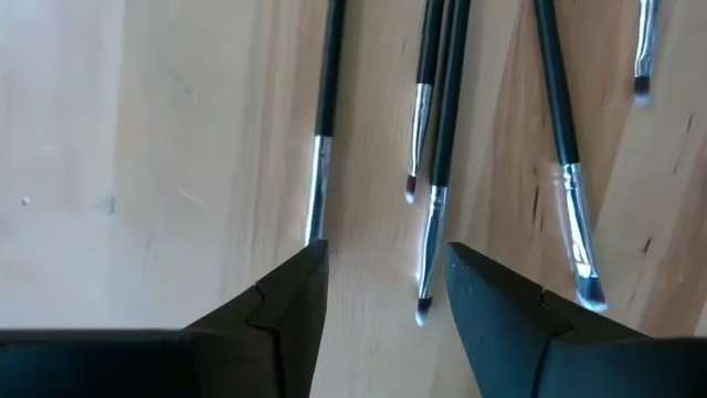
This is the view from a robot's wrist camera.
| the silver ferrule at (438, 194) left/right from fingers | 2 centimeters to the right |
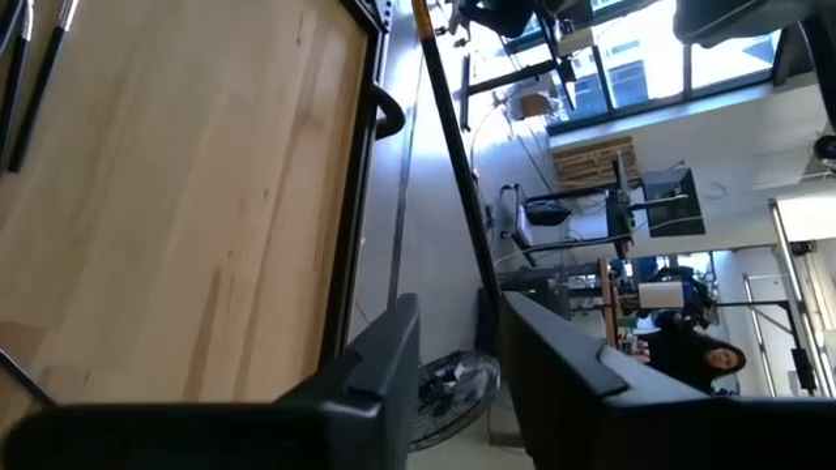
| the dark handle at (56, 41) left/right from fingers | 25 centimeters to the left |
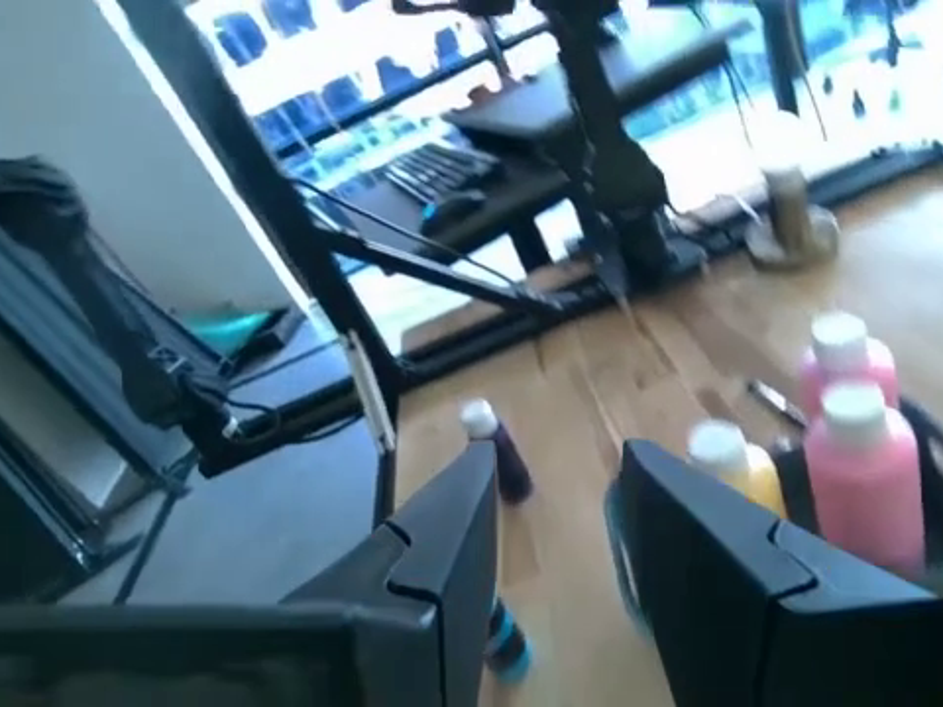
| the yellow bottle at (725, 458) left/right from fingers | 9 centimeters to the right |
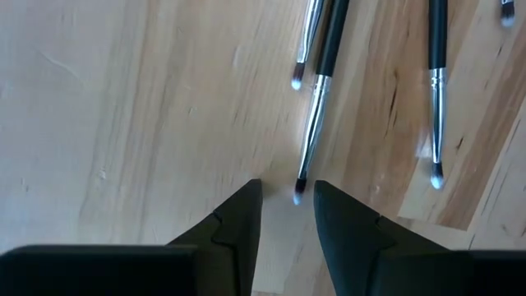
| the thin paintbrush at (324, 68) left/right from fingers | 1 centimeter to the right |
